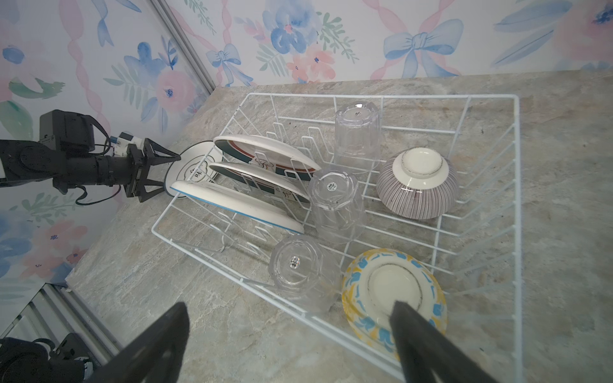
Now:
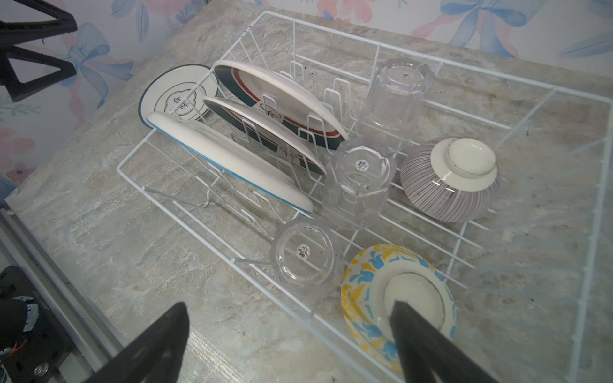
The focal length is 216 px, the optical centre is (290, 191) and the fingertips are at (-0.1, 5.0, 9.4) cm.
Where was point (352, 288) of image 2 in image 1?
[347, 291]
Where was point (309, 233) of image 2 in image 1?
[298, 247]
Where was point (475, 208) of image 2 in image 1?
[439, 202]
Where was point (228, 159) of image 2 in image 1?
[231, 203]
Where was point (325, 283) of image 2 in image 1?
[317, 285]
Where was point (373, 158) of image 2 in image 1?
[339, 179]
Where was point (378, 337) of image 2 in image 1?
[372, 327]
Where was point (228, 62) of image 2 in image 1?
[222, 137]
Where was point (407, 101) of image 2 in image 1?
[364, 131]
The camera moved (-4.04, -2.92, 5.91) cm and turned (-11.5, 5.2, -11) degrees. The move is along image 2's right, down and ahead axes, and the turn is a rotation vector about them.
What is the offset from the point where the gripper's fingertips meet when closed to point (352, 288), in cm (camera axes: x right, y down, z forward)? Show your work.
In image 1: (347, 291)
Lens distortion: small
Corrected for the turn = (347, 291) rotated by (11.5, -5.2, 11) degrees = (309, 248)
Parallax in x = 309 - 352 = -43 px
Pixels from centre = 309 - 290 = 19 px
Depth = (focal length * move right - pixels from centre * move ahead) / parallax = (216 * (-4.04) - 19 * 5.91) / (-43) = (-872.64 - 112.29) / (-43) = -984.93 / (-43) = 22.9 cm
Right of the camera ~ 6.7 cm
Down from the camera ~ 9.7 cm
Offset = (right, down, depth) - fingertips = (6.7, 9.7, 22.9) - (-0.1, 5.0, 9.4) = (6.8, 4.7, 13.5) cm
Between the fingers? no
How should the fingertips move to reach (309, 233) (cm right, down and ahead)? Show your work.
In image 1: (298, 247)
Lens distortion: small
Corrected for the turn = (298, 247) rotated by (11.5, -5.2, 11) degrees = (272, 201)
Parallax in x = 272 - 309 = -37 px
Pixels from centre = 272 - 290 = -18 px
Depth = (focal length * move right - pixels from centre * move ahead) / parallax = (216 * (-4.04) - (-18) * 5.91) / (-37) = (-872.64 - (-106.38)) / (-37) = -766.26 / (-37) = 20.7 cm
Right of the camera ~ 1.8 cm
Down from the camera ~ 3.8 cm
Offset = (right, down, depth) - fingertips = (1.8, 3.8, 20.7) - (-0.1, 5.0, 9.4) = (1.9, -1.2, 11.3) cm
Between the fingers? no
